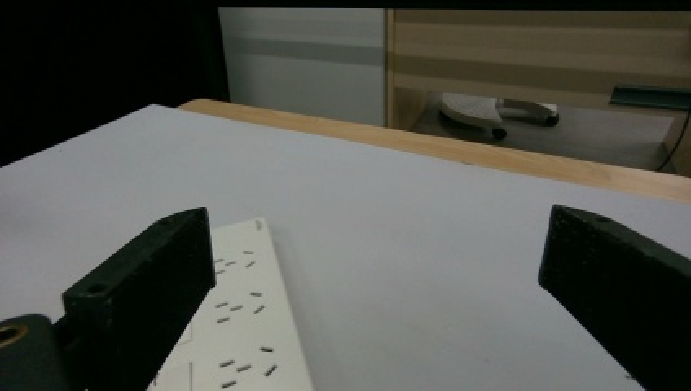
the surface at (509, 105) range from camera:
188 centimetres
